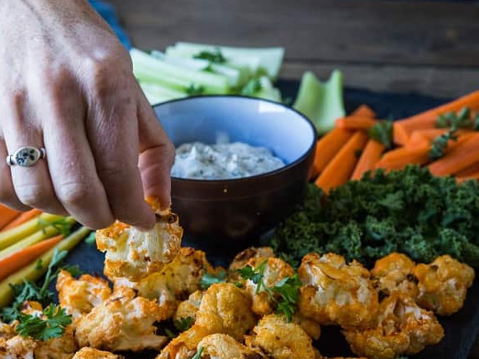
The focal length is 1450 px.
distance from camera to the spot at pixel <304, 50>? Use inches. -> 49.9 in
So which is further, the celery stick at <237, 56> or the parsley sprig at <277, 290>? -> the celery stick
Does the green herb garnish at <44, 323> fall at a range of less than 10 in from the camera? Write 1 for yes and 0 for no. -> 0
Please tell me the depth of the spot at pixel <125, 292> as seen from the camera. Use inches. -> 34.2 in
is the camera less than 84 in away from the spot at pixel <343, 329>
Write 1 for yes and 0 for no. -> 1
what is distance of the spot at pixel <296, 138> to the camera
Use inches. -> 39.1 in
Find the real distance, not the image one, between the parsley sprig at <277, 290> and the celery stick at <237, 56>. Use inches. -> 15.8 in
